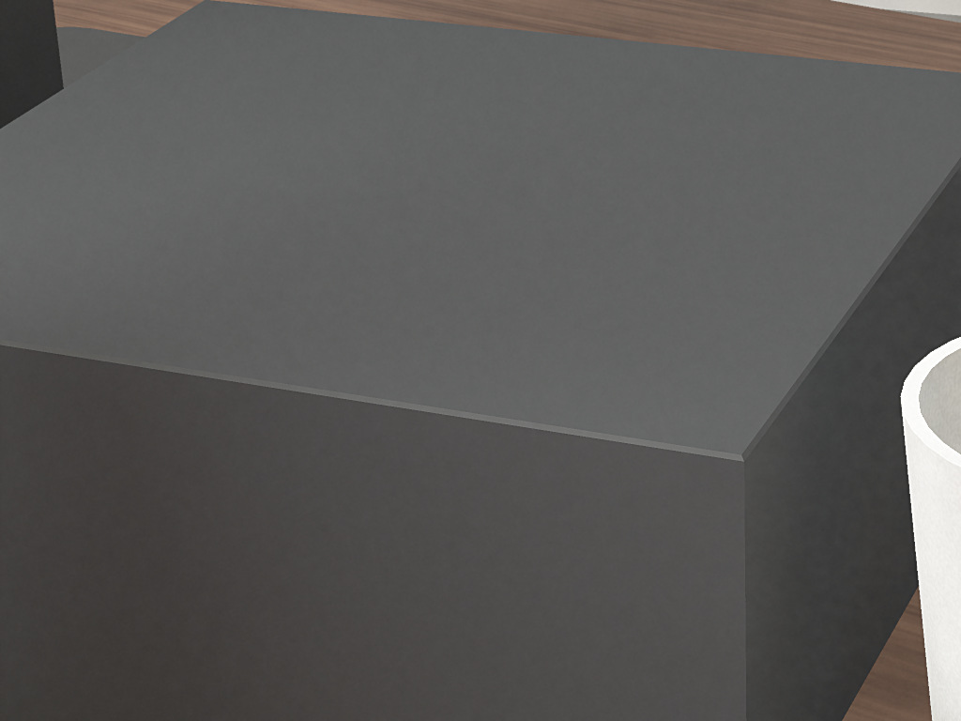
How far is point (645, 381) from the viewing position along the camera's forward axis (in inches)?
20.01

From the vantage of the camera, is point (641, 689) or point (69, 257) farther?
point (69, 257)

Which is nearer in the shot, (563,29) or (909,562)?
(909,562)

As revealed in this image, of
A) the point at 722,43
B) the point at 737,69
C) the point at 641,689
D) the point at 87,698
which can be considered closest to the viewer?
the point at 641,689

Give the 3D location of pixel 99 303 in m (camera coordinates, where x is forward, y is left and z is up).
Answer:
(0.552, 0.077, 0.011)

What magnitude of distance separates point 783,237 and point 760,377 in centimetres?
6.6

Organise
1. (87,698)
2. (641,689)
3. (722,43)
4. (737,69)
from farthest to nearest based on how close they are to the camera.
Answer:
(722,43) → (737,69) → (87,698) → (641,689)

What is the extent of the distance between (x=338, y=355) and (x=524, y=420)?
0.153 feet

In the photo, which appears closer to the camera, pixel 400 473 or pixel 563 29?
pixel 400 473

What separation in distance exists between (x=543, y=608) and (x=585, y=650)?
1.1 cm

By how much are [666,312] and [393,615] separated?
3.13 inches

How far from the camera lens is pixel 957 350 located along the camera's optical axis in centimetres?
48.9

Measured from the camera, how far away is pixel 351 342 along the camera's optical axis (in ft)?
1.738

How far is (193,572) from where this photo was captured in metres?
0.543

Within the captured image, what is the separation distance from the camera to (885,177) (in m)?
0.592

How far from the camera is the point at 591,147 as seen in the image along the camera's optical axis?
0.616 meters

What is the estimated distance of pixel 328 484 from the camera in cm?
52.0

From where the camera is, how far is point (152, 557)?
546 mm

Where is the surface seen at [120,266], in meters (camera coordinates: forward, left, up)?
(0.569, 0.075, 0.020)

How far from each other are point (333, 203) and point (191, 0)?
45.1 centimetres

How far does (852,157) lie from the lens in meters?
0.604

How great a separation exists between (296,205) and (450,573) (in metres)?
0.113

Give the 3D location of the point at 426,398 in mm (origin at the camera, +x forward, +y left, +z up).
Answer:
(506, 10, -7)
